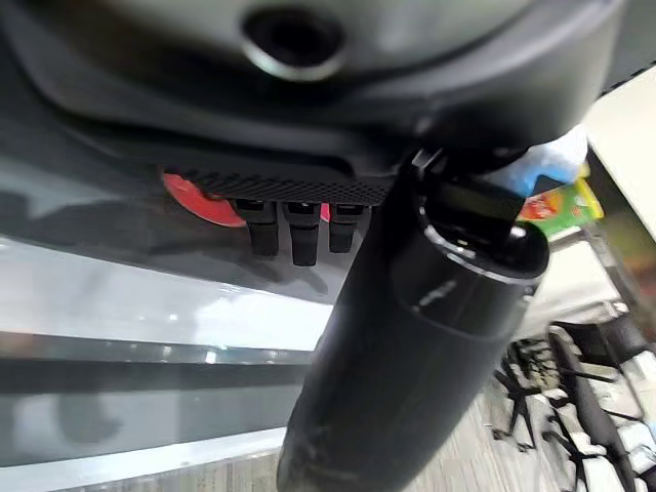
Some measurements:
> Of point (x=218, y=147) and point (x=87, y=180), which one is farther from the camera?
point (x=87, y=180)
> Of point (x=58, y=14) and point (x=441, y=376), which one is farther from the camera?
point (x=441, y=376)
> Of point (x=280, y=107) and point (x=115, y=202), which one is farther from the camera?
point (x=115, y=202)
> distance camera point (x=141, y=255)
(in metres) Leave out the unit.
0.151
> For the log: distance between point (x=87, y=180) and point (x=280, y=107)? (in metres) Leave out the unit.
0.130
